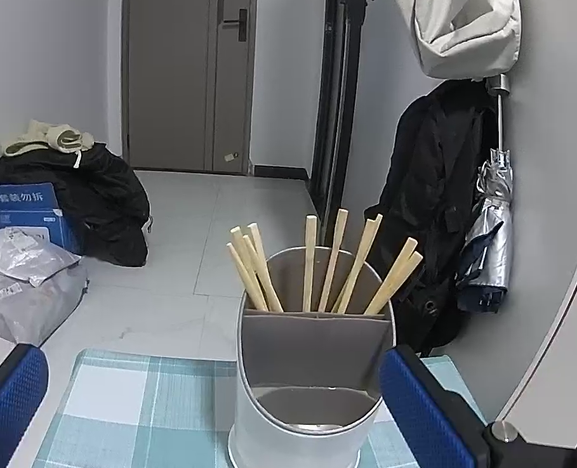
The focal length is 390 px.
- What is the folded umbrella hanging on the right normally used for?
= Sheltering from rain or sun
- Estimate how far from the lens the utensil holder located at <298, 443> is. Give it in cm. Just the number.
= 22.8
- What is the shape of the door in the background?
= Tall and rectangular
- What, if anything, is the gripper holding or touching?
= The gripper does not appear to be holding anything.
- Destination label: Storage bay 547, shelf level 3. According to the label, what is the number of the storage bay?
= Storage bay 547
